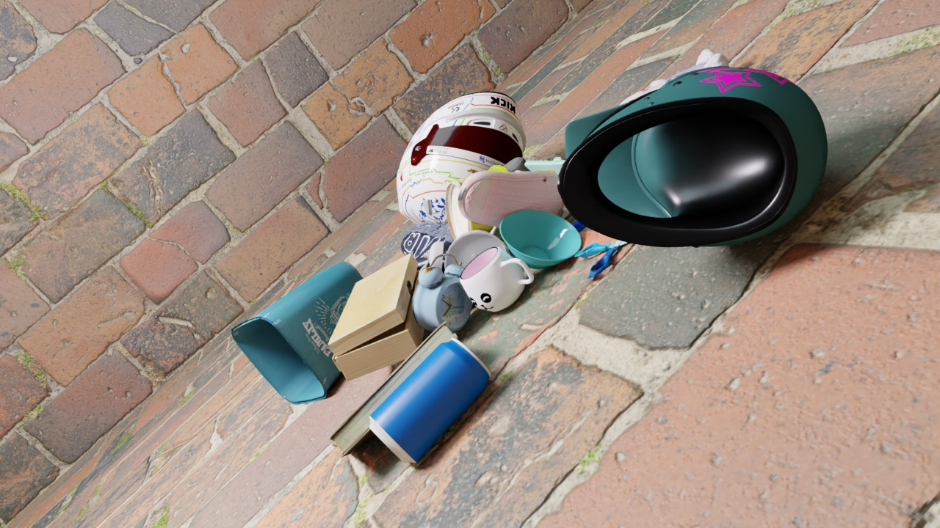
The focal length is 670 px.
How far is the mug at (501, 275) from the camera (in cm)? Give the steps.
Opposite edges: (477, 307), (523, 261)
Actual size across the view ≈ 9.5 cm
Apparent size = √((523 - 477)² + (307 - 261)²) = 65 px
Distance = focal length × actual size / apparent size = 670 × 9.5 / 65 = 97.9 cm
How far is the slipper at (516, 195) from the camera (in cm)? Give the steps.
Opposite edges: (459, 203), (563, 203)
Actual size across the view ≈ 16.3 cm
Apparent size = 563 - 459 = 104 px
Distance = focal length × actual size / apparent size = 670 × 16.3 / 104 = 105.0 cm
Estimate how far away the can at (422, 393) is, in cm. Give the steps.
Opposite edges: (475, 355), (386, 446)
Actual size across the view ≈ 15.5 cm
Apparent size = √((475 - 386)² + (446 - 355)²) = 127 px
Distance = focal length × actual size / apparent size = 670 × 15.5 / 127 = 81.8 cm
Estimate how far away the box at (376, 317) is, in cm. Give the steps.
Opposite edges: (410, 255), (347, 380)
Actual size across the view ≈ 22.9 cm
Apparent size = √((410 - 347)² + (380 - 255)²) = 140 px
Distance = focal length × actual size / apparent size = 670 × 22.9 / 140 = 109.6 cm
